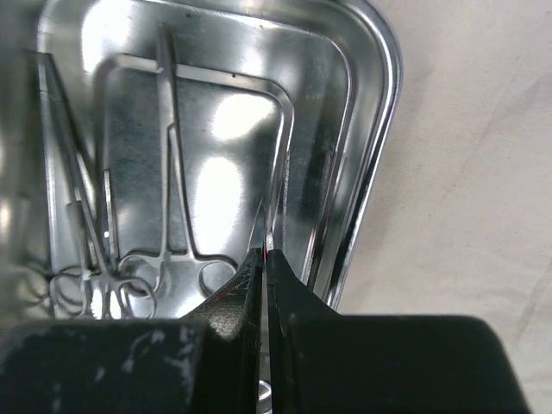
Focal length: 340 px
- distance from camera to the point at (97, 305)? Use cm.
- Roughly 19.6 centimetres
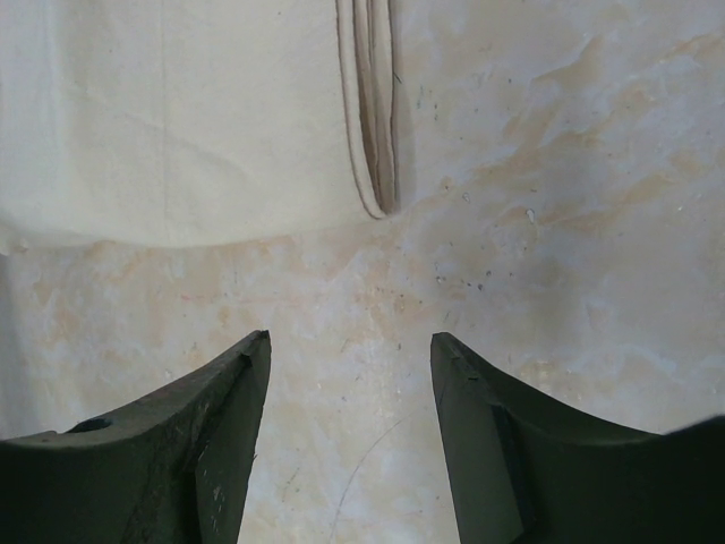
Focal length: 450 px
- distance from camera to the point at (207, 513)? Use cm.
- Roughly 8.5 centimetres
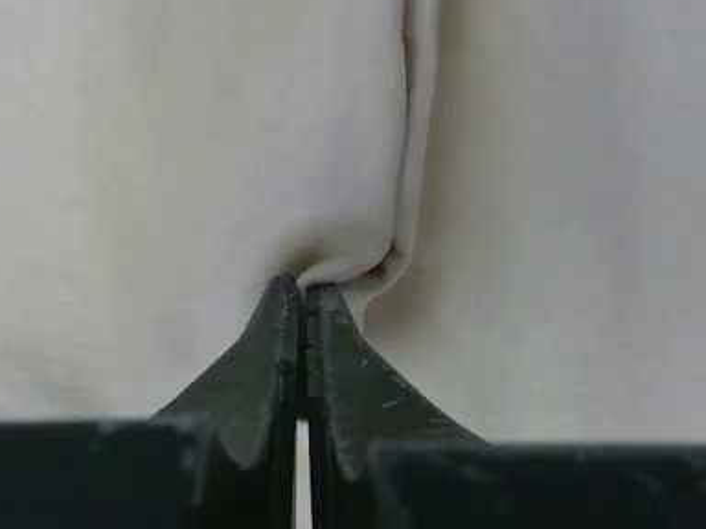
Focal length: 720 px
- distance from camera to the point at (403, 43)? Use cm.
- Roughly 19.7 centimetres
